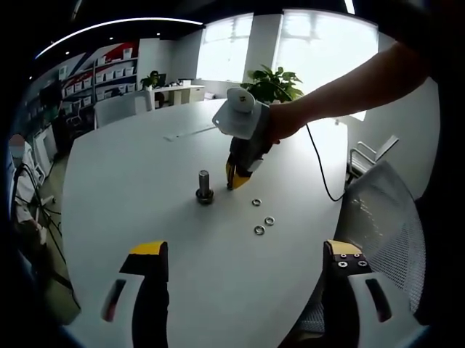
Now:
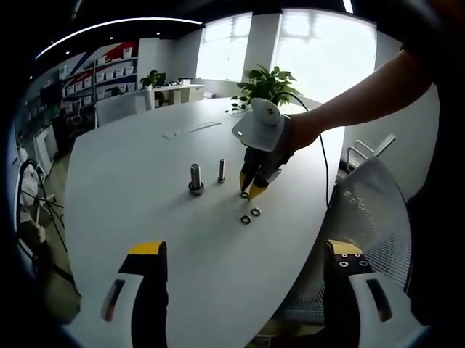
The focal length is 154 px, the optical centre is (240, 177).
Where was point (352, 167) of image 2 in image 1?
[355, 169]
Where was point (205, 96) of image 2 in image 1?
[206, 96]
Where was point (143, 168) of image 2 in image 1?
[144, 173]
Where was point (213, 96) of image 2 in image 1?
[214, 97]
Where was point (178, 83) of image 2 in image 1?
[178, 83]
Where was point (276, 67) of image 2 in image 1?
[280, 68]
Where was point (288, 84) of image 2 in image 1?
[293, 85]
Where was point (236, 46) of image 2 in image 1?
[237, 47]
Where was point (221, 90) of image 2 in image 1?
[223, 90]
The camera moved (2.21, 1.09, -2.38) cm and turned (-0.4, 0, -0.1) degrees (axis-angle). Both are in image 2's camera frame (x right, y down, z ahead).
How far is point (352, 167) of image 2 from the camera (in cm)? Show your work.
Same point in image 1: (355, 169)
Lens distortion: too large to triangulate
Depth ~ 125.4 cm
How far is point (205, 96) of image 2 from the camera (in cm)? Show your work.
Same point in image 1: (206, 96)
Lens distortion: too large to triangulate
Depth ~ 335.1 cm
